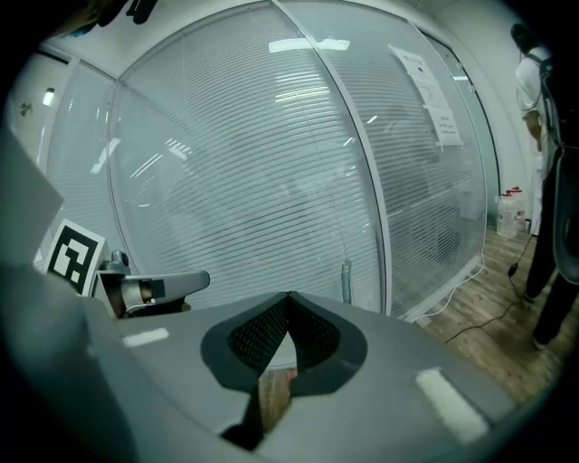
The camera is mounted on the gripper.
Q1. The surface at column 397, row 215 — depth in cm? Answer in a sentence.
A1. The camera is separated from the surface at column 397, row 215 by 53 centimeters.

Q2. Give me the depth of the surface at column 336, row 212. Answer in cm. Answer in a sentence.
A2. The camera is separated from the surface at column 336, row 212 by 53 centimeters.

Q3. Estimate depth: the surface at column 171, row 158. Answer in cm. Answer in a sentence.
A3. The camera sees the surface at column 171, row 158 at a depth of 45 centimeters.

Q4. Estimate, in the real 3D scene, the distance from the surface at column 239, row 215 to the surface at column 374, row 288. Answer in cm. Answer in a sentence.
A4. A straight line from the surface at column 239, row 215 to the surface at column 374, row 288 would be 75 centimeters long.

